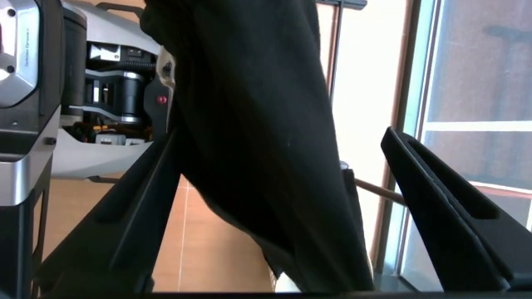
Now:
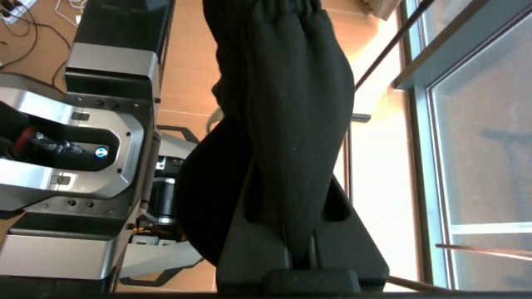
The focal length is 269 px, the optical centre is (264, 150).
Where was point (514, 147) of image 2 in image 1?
[519, 47]
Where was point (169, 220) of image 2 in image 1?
[133, 119]
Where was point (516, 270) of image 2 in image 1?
[474, 172]
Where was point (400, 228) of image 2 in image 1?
[376, 129]
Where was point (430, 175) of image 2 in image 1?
[418, 76]
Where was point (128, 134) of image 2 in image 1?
[11, 13]
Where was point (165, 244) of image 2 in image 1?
[132, 143]
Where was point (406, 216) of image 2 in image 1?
[384, 117]
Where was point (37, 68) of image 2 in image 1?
out of view
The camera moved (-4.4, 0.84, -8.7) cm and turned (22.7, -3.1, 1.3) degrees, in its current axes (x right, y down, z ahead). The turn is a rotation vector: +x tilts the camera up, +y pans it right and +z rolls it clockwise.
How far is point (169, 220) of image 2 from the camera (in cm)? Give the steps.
Same point in image 1: (133, 119)
Lens distortion: small
Corrected for the turn = (133, 119) rotated by (-22.7, 3.1, -1.3) degrees = (147, 230)
Shift in x = 147 - 169 = -22 px
Pixels from centre = 147 - 264 = -117 px
Depth = (focal length × move right - pixels from centre × move ahead) / shift = (269 × (-4.4) - (-117) × (-8.7)) / (-22) = (-1183.6 - 1017.9) / (-22) = -2201.5 / (-22) = 100.1 cm
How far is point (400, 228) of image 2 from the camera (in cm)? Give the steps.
Same point in image 1: (376, 129)
Lens distortion: small
Corrected for the turn = (376, 129) rotated by (-22.7, 3.1, -1.3) degrees = (400, 237)
Shift in y = 237 - 228 = 9 px, too small to triangulate
Depth ≈ 125.9 cm
